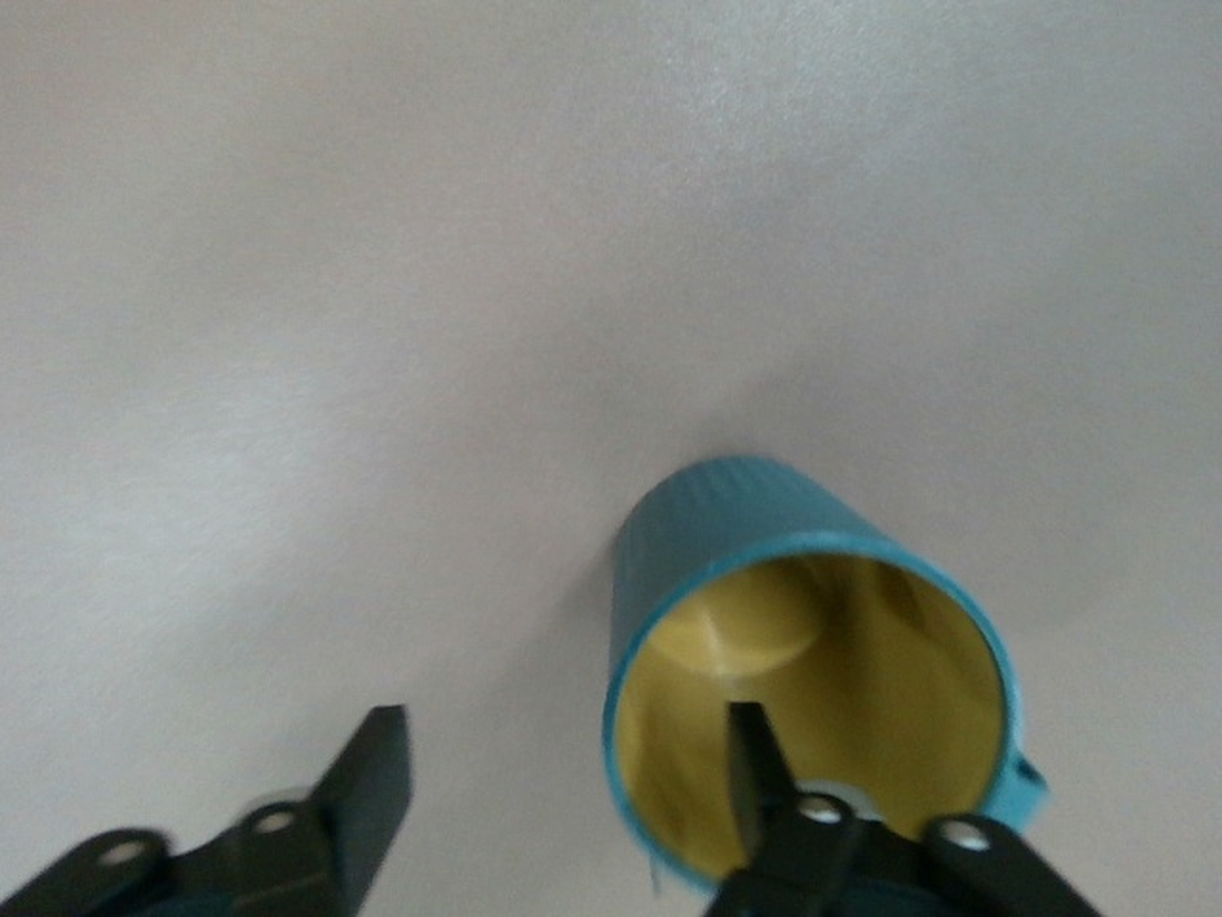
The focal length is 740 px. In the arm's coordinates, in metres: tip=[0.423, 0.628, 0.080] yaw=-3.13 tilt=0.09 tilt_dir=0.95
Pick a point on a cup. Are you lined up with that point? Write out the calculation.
Cup: pixel (760, 593)
Spot straight below the gripper: (592, 602)
Error right in the image ≈ 0.054 m
Error up in the image ≈ 0.003 m
Image right, in the arm's axes = (cos(yaw), sin(yaw)) = (cos(-3.13), sin(-3.13)) = (-1.000, -0.012)
Image up, in the arm's axes = (-sin(yaw), cos(yaw)) = (0.012, -1.000)
Move = error right × image right + error up × image up = 0.054 × (-1.000, -0.012) + 0.003 × (0.012, -1.000) = (-0.054, -0.004) m
Goal = tip + move = (0.423, 0.628) + (-0.054, -0.004) = (0.369, 0.624) m
Distance to move = √((-0.054)² + (-0.004)²) = 0.054 m
Lined up (within 0.02 m)? 0.054 ≥ 0.02, so no
